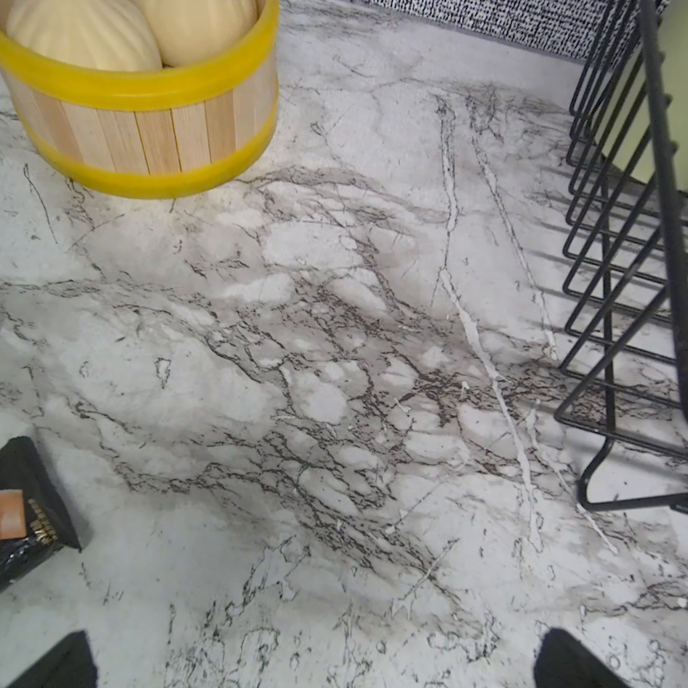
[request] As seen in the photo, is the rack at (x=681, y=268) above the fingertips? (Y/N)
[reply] Y
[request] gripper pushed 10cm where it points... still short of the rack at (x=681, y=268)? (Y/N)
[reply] N
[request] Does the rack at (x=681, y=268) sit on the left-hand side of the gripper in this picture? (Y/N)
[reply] N
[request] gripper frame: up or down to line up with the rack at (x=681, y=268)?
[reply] up
